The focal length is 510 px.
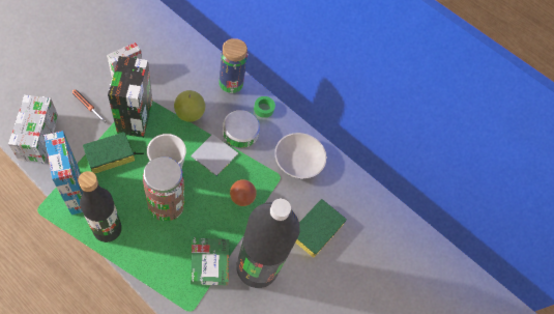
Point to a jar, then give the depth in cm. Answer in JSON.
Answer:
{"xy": [164, 188], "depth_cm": 94.1}

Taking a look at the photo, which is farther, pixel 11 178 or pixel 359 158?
pixel 11 178

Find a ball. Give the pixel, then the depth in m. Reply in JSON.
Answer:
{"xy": [242, 193], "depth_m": 1.069}

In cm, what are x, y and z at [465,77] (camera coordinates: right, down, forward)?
(35.8, -15.1, 102.7)

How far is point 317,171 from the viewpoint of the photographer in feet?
3.811

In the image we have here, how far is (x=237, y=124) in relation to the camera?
1.171 metres

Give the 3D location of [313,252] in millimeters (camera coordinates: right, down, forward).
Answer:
(74, 197, 1062)

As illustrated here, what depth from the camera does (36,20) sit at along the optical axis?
1278mm

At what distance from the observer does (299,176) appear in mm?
1154

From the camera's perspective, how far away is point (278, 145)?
1.171 meters

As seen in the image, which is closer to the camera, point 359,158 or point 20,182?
point 359,158

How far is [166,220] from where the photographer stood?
3.475 feet

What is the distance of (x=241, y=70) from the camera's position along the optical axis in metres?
1.189

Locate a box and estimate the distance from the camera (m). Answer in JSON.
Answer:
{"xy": [33, 129], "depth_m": 1.051}

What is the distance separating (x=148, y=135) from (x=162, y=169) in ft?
0.756

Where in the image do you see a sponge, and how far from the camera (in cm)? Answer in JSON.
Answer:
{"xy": [319, 227], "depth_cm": 109.0}

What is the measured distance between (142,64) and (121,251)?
390 millimetres

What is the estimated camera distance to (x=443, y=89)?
108.2 cm

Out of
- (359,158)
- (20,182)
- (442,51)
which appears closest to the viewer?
(442,51)

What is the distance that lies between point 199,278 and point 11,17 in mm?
834

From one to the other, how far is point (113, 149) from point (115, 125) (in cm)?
5.9
